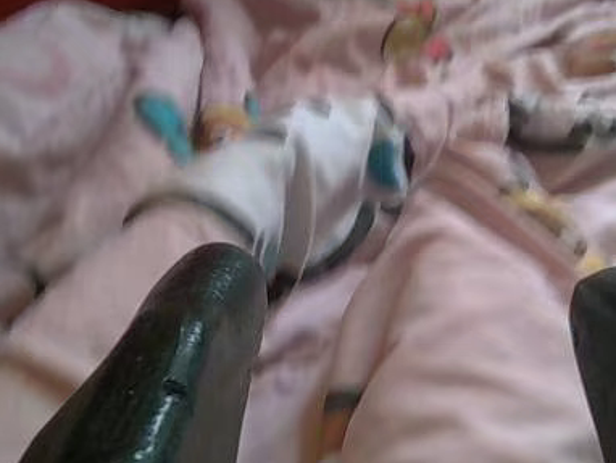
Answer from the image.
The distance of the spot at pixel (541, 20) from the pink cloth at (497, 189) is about 15.9 inches.
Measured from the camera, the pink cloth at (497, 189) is 12.6 inches away.
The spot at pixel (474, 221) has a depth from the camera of 12.2 inches.
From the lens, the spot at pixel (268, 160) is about 11.3 inches away.
